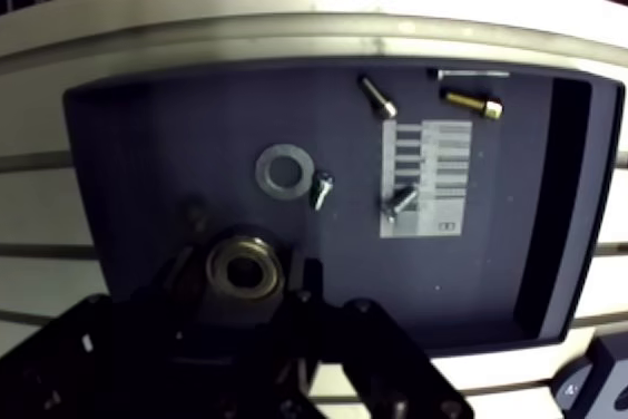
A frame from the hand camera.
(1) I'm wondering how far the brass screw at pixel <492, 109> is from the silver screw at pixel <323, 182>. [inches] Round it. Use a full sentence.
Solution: The silver screw at pixel <323, 182> and the brass screw at pixel <492, 109> sit about 3 inches from each other.
